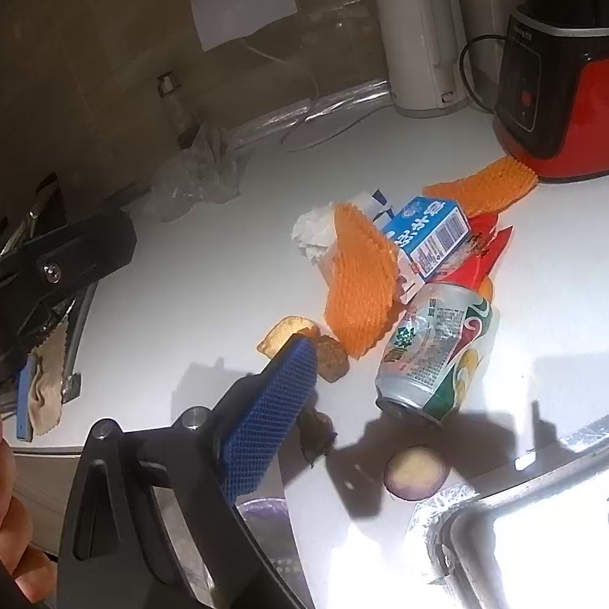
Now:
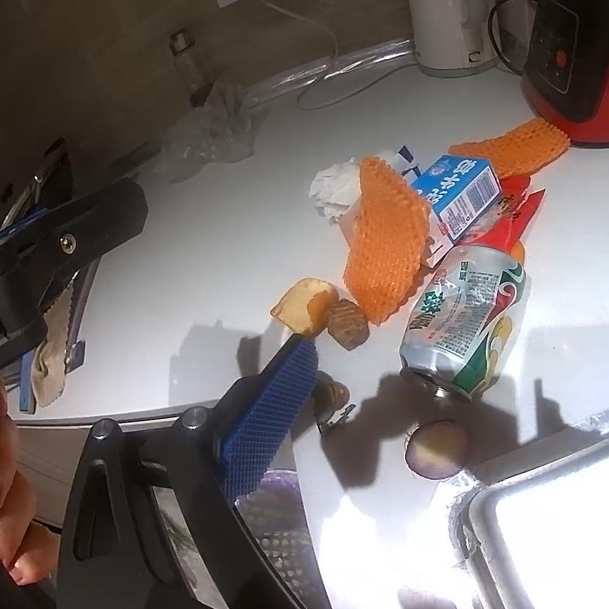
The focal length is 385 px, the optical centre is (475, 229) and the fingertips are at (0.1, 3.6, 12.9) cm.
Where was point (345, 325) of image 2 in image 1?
[326, 359]
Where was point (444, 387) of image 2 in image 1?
[416, 415]
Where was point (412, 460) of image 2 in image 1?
[390, 483]
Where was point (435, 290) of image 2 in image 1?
[406, 325]
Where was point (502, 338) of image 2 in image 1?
[469, 369]
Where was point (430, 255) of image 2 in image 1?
[403, 293]
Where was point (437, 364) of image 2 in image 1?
[409, 394]
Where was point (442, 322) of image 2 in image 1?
[413, 355]
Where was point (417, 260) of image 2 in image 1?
[390, 298]
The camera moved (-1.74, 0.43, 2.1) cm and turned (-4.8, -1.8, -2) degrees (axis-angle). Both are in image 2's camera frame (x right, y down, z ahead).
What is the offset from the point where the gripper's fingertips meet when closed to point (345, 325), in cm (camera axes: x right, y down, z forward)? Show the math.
In image 1: (326, 359)
Lens distortion: too large to triangulate
Estimated depth ≈ 29.0 cm
Right of the camera ≈ -10.5 cm
Down from the camera ≈ 7.7 cm
Offset = (right, down, depth) - fingertips = (-10.5, 7.7, 29.0) - (0.1, 3.6, 12.9) = (-10.6, 4.1, 16.1) cm
If I closed now, would that point be between the fingertips? no
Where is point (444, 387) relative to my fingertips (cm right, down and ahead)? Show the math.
In image 1: (416, 415)
Lens distortion: too large to triangulate
Estimated depth ≈ 24.0 cm
Right of the camera ≈ -2.1 cm
Down from the camera ≈ 10.5 cm
Offset = (right, down, depth) - fingertips = (-2.1, 10.5, 24.0) - (0.1, 3.6, 12.9) = (-2.2, 6.9, 11.1) cm
If I closed now, would that point be between the fingertips? no
